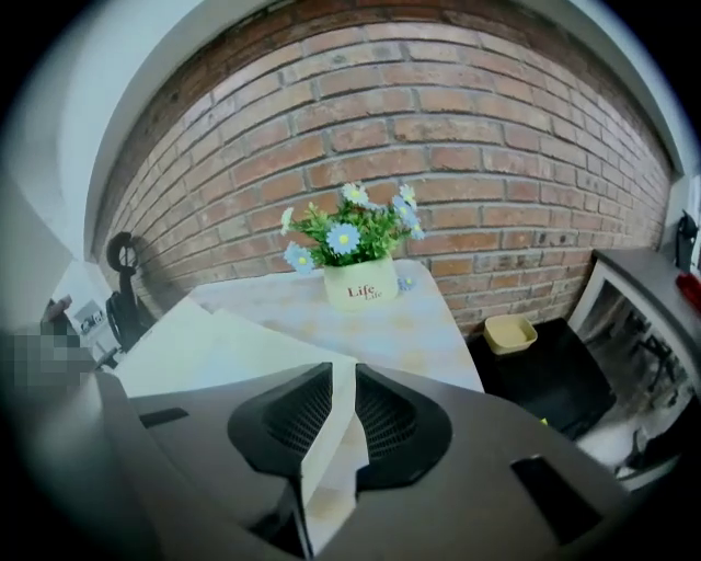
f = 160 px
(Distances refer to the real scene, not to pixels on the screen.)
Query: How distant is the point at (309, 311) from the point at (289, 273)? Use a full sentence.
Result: A string stretched from the point at (289, 273) to the point at (309, 311) would measure 18.6 cm.
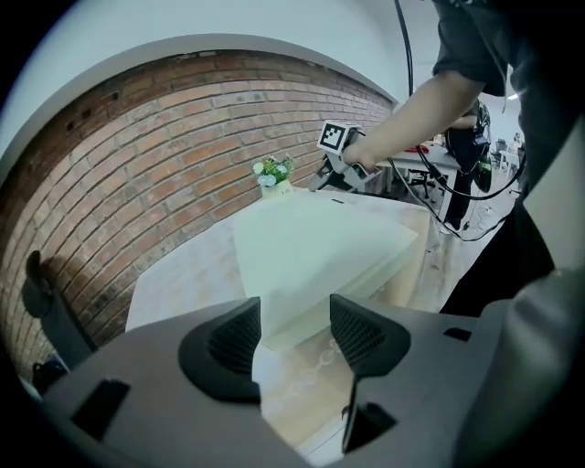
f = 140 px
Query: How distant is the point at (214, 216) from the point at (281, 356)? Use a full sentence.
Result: A string stretched from the point at (281, 356) to the point at (214, 216) would measure 52.9 cm.
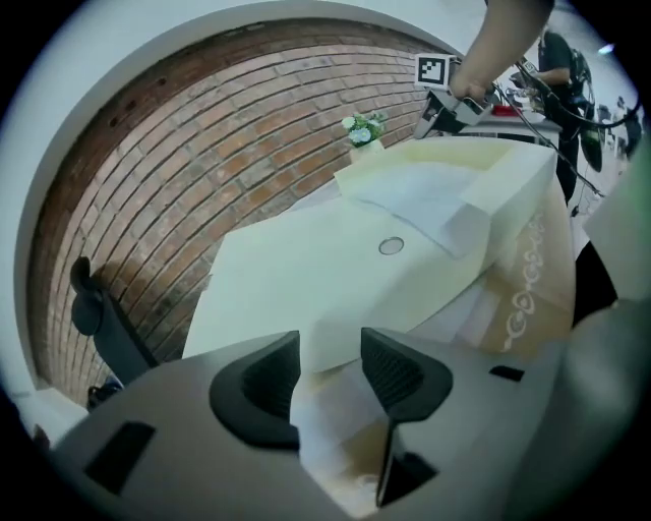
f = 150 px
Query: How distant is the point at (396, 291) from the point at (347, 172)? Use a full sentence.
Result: A string stretched from the point at (347, 172) to the point at (396, 291) would measure 28.4 cm.
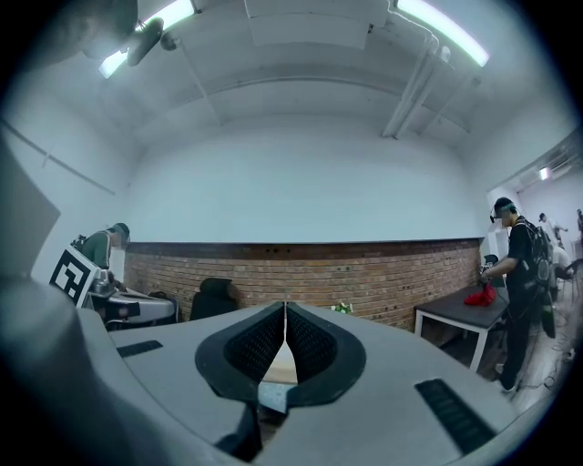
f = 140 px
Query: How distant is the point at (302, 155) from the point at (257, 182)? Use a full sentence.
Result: A string stretched from the point at (257, 182) to the point at (302, 155) would measure 55.2 cm.
